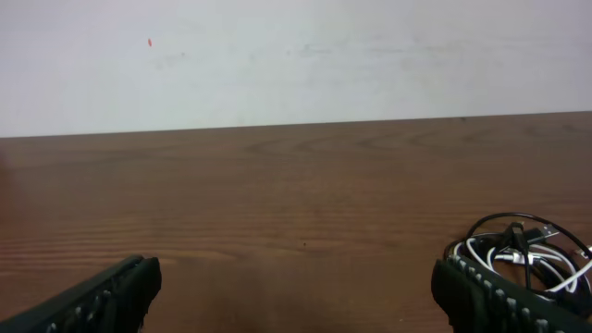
[request] Report the depth value at the pale wall at 296,55. [cm] Digits only.
[reply] 56.2
[request] The spot at 257,94 is how far from the camera, in cm? Digits only.
[reply] 59.1
[request] How far back from the lens is the spot at 181,100, in cm? Digits only.
[reply] 58.4
